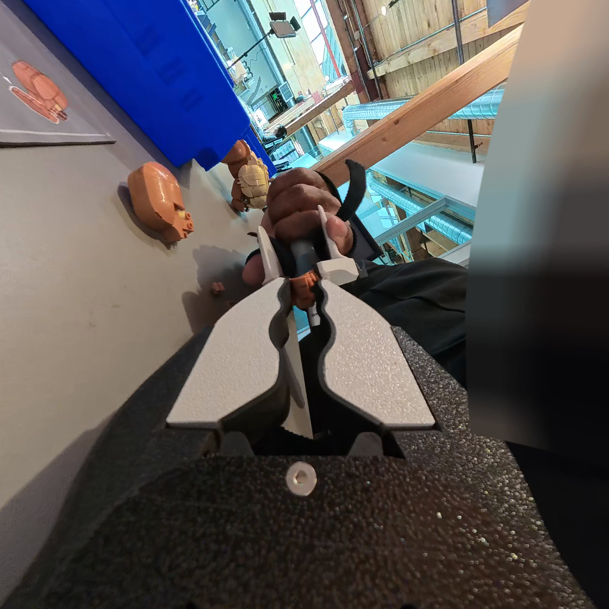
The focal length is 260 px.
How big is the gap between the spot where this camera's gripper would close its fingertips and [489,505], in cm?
11.2

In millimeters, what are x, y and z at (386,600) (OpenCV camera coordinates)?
(12, 42, 36)

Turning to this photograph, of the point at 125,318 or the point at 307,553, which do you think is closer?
the point at 307,553

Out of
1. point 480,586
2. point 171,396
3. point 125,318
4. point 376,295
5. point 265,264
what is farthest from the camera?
point 376,295

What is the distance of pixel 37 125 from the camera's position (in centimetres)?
14.5

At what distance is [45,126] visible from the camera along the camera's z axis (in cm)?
14.9

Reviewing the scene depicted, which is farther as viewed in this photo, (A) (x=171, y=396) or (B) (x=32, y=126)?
(B) (x=32, y=126)

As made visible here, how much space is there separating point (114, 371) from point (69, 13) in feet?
0.945

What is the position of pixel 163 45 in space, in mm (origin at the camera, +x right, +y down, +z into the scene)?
(-121, -223, 220)

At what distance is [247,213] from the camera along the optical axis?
50.6 cm

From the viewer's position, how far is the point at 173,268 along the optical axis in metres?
0.198

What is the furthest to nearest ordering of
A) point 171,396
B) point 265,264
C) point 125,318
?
point 265,264 → point 125,318 → point 171,396

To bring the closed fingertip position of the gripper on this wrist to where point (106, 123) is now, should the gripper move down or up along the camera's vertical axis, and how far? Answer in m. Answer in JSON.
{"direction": "up", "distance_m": 0.140}

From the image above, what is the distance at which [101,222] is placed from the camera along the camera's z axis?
15.5cm

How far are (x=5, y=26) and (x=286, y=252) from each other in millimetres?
226

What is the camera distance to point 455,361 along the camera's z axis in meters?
0.278

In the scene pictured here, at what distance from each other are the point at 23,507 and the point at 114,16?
1.065 ft

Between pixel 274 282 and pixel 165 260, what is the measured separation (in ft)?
0.395

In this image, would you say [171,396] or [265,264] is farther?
[265,264]

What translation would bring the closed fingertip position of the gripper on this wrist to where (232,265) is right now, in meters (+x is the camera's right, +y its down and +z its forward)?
(-0.086, -0.036, 0.166)

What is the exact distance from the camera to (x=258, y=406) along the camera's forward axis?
0.219 feet

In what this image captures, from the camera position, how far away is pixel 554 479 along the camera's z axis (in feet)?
0.636

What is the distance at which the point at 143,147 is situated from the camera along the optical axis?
0.251 m

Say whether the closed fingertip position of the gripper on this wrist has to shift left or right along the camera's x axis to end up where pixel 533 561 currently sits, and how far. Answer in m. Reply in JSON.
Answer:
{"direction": "right", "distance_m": 0.039}

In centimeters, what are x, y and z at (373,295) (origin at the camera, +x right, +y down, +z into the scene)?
(10.5, -1.3, 38.9)

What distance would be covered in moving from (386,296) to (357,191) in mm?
211
